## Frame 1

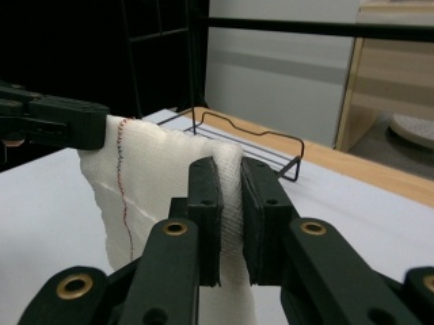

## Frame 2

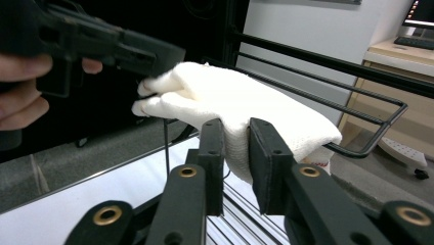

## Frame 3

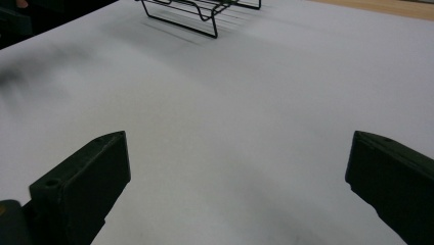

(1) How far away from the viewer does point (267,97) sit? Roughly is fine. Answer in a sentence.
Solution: Judging by eye, point (267,97) is 23 cm from the camera.
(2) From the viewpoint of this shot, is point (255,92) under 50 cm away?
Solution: yes
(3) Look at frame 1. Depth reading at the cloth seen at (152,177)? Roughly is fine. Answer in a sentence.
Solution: The picture puts the cloth seen at (152,177) at a depth of 14 cm.
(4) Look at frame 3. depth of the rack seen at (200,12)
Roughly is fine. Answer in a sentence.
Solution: The distance from the camera to the rack seen at (200,12) is 38 cm.
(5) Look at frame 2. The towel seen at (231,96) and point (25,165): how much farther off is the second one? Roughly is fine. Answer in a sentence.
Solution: The depth offset of point (25,165) relative to the towel seen at (231,96) is 113 cm.
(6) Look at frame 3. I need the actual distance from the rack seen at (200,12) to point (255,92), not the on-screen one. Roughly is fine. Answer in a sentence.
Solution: Between the rack seen at (200,12) and point (255,92), the distance is 22 cm.
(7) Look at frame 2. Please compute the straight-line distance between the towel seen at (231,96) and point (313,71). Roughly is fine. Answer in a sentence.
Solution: Measured point to point, the towel seen at (231,96) and point (313,71) are 130 cm apart.
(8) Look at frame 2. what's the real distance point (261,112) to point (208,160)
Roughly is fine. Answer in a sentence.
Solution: Taking depth into account, point (261,112) and point (208,160) are 5 cm apart.
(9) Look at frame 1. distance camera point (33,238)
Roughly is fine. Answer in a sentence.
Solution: Point (33,238) is at a depth of 33 cm.
